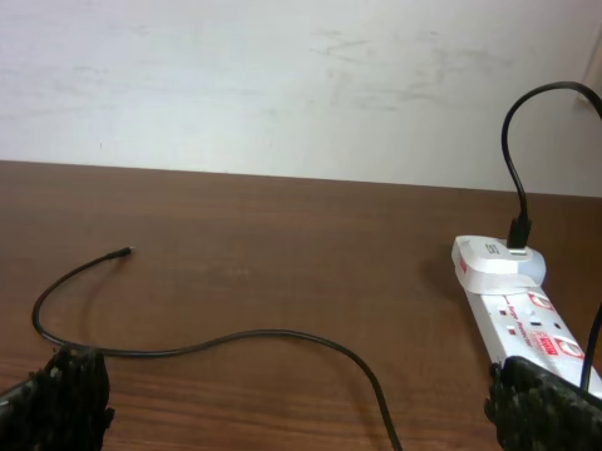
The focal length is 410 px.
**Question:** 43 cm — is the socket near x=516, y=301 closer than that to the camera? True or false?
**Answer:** true

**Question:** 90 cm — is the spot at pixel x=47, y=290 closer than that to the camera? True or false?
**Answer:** true

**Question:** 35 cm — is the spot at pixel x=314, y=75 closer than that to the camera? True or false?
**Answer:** false

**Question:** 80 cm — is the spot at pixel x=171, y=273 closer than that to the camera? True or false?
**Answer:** true

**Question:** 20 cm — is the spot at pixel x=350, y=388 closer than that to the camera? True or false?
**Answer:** false

